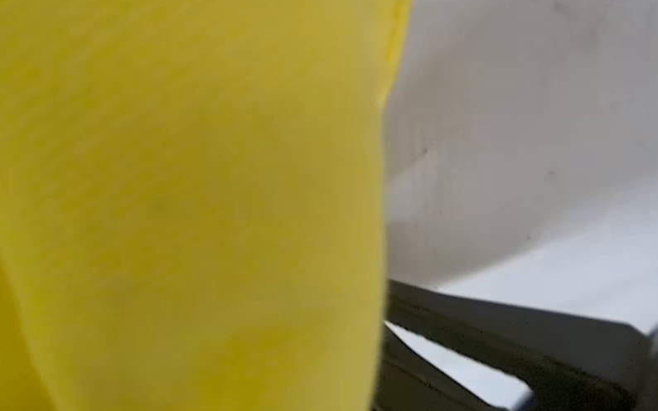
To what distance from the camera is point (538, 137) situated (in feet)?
0.632

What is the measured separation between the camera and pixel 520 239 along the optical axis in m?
0.206

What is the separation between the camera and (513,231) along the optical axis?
20.3 cm

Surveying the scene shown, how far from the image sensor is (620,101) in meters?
0.205

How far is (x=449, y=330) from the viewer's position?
0.450 feet

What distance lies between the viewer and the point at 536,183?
0.655ft

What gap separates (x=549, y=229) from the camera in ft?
0.691

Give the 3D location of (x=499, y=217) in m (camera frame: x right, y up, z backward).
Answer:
(0.057, -0.004, -0.197)

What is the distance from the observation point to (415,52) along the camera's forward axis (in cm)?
15.8

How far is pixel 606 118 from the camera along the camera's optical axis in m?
0.204
